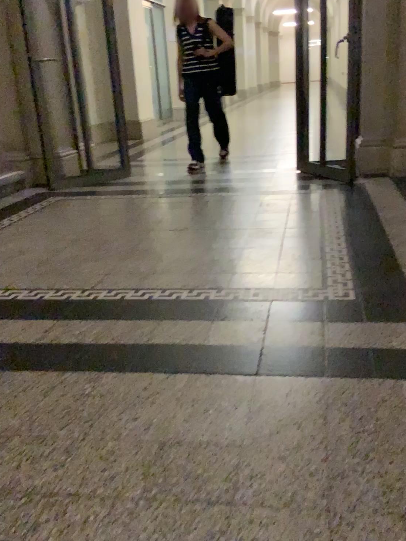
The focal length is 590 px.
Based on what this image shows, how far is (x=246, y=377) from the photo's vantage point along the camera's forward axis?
1.72 m

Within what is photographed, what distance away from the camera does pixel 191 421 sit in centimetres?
151

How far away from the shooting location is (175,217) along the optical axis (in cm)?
373

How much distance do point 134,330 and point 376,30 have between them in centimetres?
351

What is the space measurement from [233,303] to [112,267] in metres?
0.81

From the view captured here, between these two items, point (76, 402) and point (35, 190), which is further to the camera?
point (35, 190)

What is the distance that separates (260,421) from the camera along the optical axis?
58.8 inches

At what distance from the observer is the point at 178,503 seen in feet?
4.04

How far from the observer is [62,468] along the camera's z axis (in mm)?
1368

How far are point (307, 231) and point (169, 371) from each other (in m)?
1.63

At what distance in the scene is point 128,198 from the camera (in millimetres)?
4473

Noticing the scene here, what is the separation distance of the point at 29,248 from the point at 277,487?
7.97 ft

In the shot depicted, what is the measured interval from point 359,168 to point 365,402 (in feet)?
11.5

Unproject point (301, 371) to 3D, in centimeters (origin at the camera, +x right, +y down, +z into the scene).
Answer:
(29, 30, 173)

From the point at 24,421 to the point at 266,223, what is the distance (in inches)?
84.5

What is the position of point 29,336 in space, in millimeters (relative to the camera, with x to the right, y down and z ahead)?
(-622, 235, 2117)

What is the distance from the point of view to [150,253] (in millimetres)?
3020

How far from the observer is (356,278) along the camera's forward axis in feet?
8.04

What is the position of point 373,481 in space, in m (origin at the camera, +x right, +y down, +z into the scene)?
(0.36, 0.45, 1.24)
